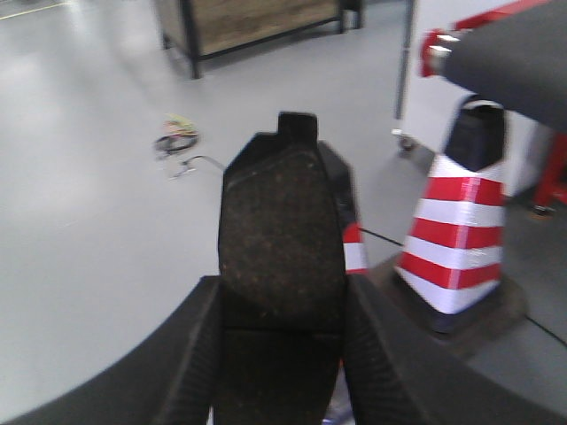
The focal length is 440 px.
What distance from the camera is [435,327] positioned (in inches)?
47.98

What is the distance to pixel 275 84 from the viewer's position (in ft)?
8.54

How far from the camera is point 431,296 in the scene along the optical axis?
3.960ft

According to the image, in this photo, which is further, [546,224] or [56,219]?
[56,219]

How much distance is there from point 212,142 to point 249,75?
0.76 meters

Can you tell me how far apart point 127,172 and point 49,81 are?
1349 millimetres

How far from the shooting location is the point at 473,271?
113.4 centimetres

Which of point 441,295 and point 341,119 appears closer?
point 441,295

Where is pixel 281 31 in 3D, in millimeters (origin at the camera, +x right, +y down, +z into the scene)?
(-8, -1107, 2904)

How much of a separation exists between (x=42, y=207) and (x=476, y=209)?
5.519 ft

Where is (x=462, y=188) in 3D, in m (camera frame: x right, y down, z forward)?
(0.406, -0.023, 0.994)

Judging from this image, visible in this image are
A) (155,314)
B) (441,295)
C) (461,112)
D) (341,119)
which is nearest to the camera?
(461,112)

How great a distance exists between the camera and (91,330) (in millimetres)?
1357

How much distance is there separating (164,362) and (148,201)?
1.83 metres

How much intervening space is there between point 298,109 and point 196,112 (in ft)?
1.85

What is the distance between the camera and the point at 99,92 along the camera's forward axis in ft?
8.88

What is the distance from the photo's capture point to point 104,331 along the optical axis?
1.35 m

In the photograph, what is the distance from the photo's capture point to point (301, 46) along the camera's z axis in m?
3.01

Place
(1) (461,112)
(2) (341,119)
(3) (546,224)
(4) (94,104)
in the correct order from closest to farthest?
(1) (461,112), (3) (546,224), (2) (341,119), (4) (94,104)

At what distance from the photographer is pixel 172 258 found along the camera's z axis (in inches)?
61.85

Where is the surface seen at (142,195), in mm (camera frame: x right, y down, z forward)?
(-600, -14, 1874)

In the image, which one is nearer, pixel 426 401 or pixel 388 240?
pixel 426 401

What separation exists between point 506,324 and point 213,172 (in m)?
1.28
